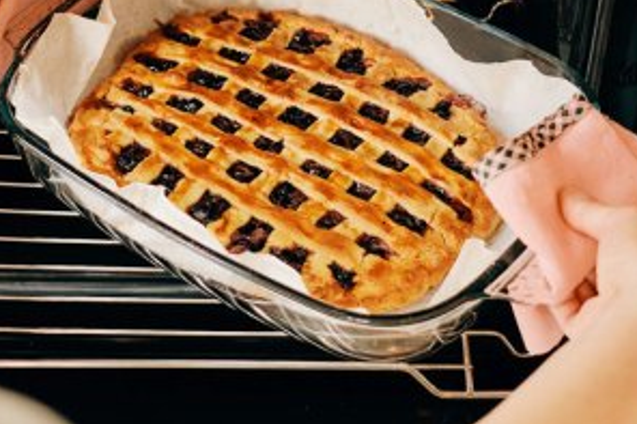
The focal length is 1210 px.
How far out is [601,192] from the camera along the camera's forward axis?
878 mm

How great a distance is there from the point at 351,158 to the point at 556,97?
19 centimetres

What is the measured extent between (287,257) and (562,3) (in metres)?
0.31

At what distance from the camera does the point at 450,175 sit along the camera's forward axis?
1.08 m

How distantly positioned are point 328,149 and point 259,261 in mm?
157

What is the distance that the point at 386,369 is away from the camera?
1.13m

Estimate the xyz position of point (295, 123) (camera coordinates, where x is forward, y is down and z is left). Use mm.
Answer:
(1128, -82, 21)

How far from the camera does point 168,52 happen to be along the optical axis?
118 cm

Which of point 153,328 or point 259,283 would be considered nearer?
point 259,283

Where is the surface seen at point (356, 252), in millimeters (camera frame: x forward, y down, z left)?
(1021, 34, -31)

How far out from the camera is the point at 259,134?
3.67 feet

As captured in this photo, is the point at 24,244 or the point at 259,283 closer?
the point at 259,283

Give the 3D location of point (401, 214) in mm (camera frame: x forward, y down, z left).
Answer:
(1056, 1, -71)

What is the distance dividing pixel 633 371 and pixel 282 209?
0.42 metres

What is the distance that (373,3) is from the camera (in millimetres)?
1169

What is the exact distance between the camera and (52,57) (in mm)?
1100

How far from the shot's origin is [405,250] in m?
1.03

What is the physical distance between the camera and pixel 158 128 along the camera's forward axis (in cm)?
112

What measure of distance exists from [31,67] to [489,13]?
17.6 inches

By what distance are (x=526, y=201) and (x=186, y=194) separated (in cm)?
34
